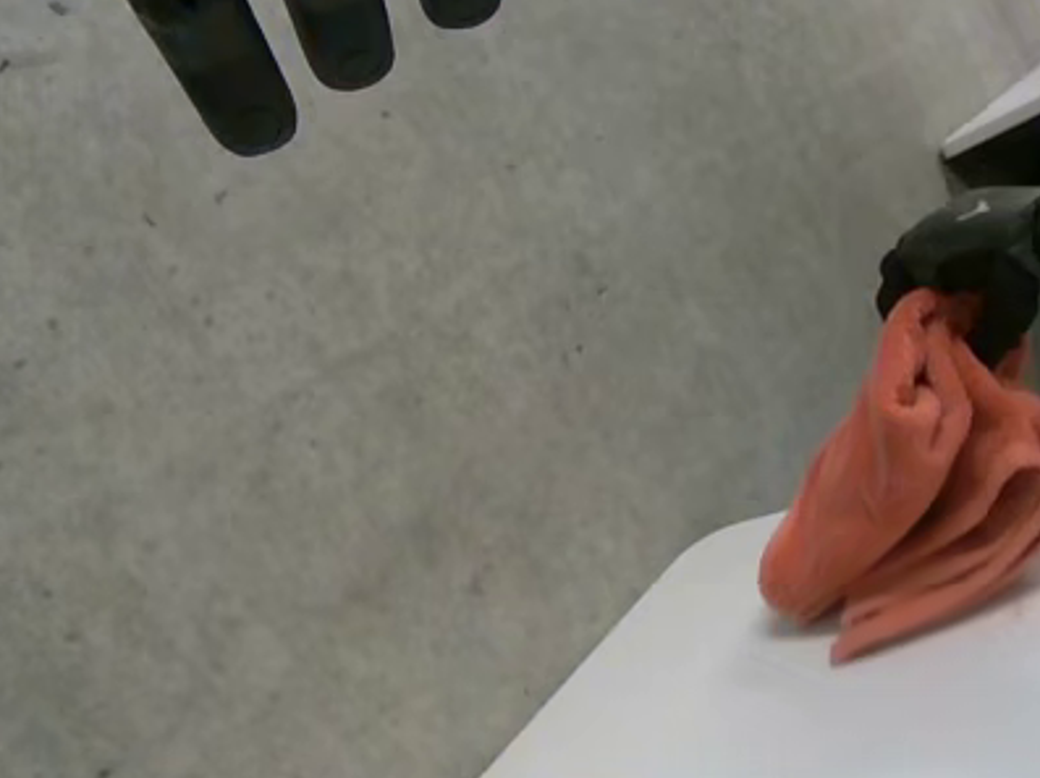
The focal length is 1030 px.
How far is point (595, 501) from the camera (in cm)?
90.0
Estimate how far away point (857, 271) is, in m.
1.376
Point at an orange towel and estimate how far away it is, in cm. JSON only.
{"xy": [952, 467], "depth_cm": 59.0}
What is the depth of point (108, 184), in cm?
66.5
